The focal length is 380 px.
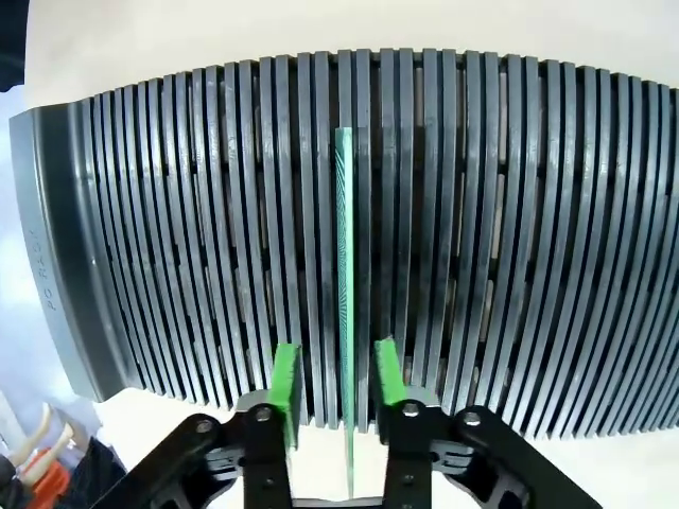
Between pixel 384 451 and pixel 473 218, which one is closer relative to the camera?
pixel 473 218

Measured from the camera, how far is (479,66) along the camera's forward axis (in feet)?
0.41

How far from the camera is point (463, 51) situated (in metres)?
0.14

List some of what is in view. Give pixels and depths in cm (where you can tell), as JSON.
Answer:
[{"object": "rack", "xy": [160, 244], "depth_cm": 17.7}, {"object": "PCB", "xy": [345, 266]}]

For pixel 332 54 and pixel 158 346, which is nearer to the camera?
pixel 332 54

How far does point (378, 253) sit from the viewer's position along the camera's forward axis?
0.16 metres

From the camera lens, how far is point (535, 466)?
7.8 cm

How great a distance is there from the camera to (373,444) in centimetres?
20.5

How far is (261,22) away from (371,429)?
215mm

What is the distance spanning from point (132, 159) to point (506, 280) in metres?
0.18

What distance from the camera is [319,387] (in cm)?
18.8

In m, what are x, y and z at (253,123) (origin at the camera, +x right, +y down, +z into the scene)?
(-0.035, -0.056, 0.148)

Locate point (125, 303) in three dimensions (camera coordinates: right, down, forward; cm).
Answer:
(-12.1, 2.5, 19.5)

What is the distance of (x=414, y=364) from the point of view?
17.1 centimetres

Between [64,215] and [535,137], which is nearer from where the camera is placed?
[535,137]

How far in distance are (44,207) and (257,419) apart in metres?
0.16

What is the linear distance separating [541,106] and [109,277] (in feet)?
0.75

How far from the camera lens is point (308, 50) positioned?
0.15 meters
